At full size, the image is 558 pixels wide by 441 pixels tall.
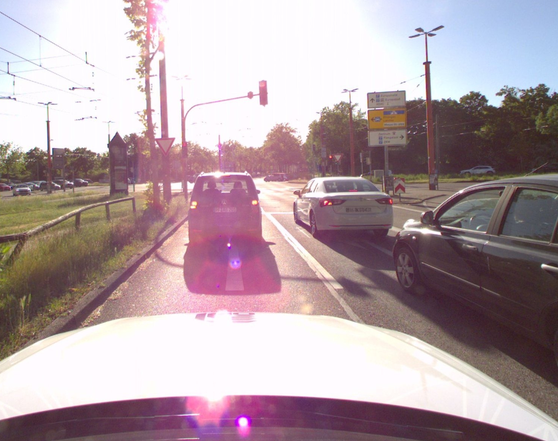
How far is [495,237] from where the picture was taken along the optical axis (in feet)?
12.1

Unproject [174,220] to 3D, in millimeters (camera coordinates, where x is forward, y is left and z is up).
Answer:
(11045, 3291, -28)

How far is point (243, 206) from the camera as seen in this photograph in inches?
318

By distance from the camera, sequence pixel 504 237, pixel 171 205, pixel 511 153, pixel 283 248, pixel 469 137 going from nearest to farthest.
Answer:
pixel 504 237 < pixel 283 248 < pixel 171 205 < pixel 469 137 < pixel 511 153

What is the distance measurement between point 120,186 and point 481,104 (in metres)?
65.6

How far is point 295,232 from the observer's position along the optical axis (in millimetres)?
9899

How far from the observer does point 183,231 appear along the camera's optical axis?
1017 cm

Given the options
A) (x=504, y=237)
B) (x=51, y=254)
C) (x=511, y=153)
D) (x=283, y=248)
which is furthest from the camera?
(x=511, y=153)

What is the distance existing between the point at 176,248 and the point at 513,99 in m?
73.9

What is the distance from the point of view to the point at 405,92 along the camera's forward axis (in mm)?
22617

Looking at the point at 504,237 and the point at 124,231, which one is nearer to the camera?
the point at 504,237

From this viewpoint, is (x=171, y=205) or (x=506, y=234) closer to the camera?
(x=506, y=234)

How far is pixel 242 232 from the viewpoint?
846 centimetres

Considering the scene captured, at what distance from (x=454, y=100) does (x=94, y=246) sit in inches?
3104

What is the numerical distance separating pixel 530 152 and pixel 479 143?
8.17m

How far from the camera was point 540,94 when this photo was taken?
65.7m

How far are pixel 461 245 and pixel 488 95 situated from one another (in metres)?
79.0

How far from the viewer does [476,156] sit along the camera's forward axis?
224ft

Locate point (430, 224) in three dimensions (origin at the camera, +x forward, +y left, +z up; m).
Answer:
(4.63, -1.70, -0.02)

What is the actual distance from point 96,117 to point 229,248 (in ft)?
56.7

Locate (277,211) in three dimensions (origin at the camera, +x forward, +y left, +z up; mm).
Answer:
(15468, 159, 369)

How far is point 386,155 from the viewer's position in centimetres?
7044

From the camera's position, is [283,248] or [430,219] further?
[283,248]
